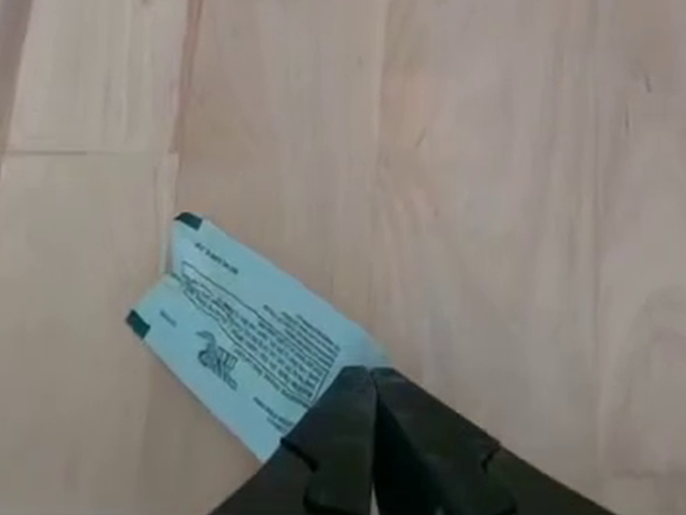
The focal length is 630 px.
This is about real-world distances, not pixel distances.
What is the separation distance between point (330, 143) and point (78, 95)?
6.8 cm

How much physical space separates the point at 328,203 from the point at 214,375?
0.046 m

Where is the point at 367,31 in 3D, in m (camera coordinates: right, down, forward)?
(0.006, -0.054, 0.154)

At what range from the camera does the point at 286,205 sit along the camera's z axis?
0.476 ft

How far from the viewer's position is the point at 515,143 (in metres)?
0.143

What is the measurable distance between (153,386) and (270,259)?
0.039 m

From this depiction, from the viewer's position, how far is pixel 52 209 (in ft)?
0.495

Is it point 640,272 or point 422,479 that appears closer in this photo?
point 422,479

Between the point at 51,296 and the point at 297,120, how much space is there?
0.237 feet

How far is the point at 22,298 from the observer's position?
0.146 metres

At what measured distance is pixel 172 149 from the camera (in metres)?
0.152

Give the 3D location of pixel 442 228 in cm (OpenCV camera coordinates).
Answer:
(2.2, -0.6, 14.0)

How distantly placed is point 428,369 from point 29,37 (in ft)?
0.443

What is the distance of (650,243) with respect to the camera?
5.31 inches

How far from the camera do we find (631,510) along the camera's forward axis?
0.122 meters

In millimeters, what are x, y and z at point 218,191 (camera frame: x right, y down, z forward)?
(-30, -15, 148)

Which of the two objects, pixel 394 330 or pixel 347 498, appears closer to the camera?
pixel 347 498

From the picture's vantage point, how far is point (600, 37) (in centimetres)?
14.8

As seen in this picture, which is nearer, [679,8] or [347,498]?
[347,498]

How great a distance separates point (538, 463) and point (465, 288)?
3.8cm

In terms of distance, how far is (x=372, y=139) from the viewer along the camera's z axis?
0.483ft
